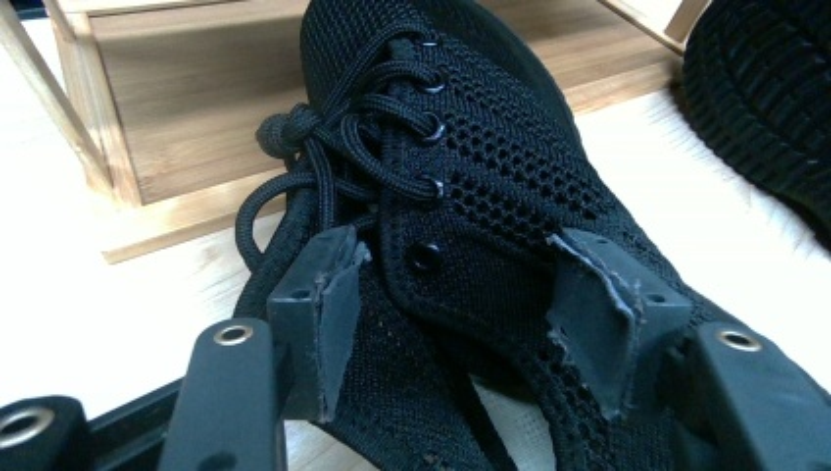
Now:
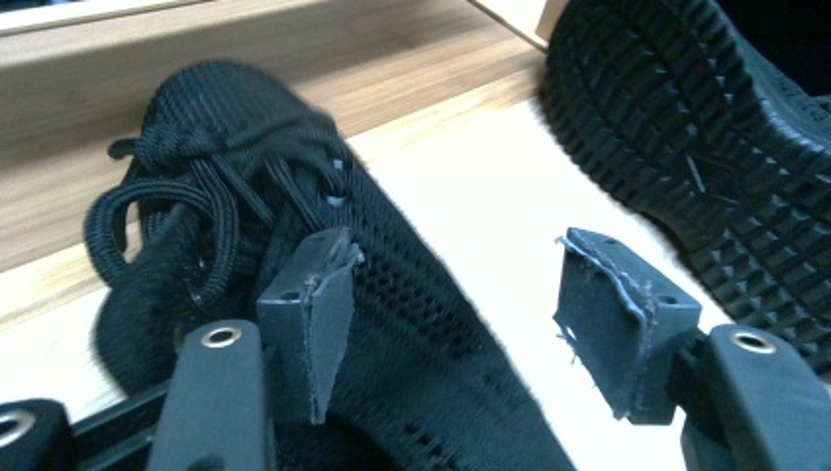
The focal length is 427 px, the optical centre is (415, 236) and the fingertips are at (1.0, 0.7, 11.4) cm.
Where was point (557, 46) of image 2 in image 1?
[700, 40]
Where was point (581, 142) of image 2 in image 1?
[718, 128]
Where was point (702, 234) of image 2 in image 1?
out of view
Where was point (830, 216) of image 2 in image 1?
out of view
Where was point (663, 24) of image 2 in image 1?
[826, 17]
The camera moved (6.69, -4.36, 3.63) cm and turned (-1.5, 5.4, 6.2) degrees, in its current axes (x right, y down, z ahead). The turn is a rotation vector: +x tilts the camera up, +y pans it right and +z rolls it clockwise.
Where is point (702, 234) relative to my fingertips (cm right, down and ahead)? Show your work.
In image 1: out of view, so can't triangulate
Estimated depth: about 22.8 cm
Right of the camera: about 15.5 cm
Down from the camera: about -0.1 cm
From the fingertips = (right, down, depth) - fingertips = (15.5, -0.1, 22.8) - (1.0, 0.7, 11.4) = (14.5, -0.8, 11.4) cm
Between the fingers? no
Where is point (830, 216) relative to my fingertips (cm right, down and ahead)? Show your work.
In image 1: out of view, so can't triangulate
Estimated depth: about 18.5 cm
Right of the camera = (x - centre x) * depth / focal length = (830 - 415) * 18.5 / 427 = 18.0 cm
Down from the camera = (y - centre y) * depth / focal length = (216 - 236) * 18.5 / 427 = -0.9 cm
From the fingertips = (right, down, depth) - fingertips = (18.0, -0.9, 18.5) - (1.0, 0.7, 11.4) = (17.0, -1.6, 7.1) cm
Between the fingers? no
